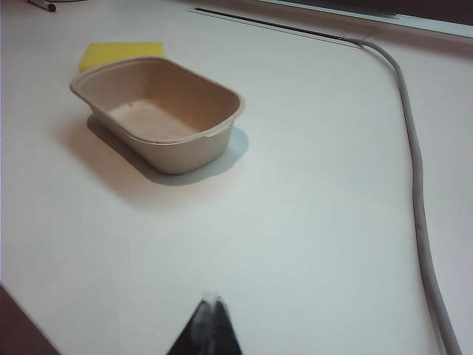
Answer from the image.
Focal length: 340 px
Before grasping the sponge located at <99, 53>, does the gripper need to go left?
Yes

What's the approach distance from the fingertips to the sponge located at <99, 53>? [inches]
16.0

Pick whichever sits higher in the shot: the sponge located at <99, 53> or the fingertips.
The sponge located at <99, 53>

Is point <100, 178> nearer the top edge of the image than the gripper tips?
Yes

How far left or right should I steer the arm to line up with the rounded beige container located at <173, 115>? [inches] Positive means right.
-2.9

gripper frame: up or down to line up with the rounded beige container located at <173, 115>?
down

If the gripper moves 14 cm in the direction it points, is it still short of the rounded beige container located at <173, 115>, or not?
Yes

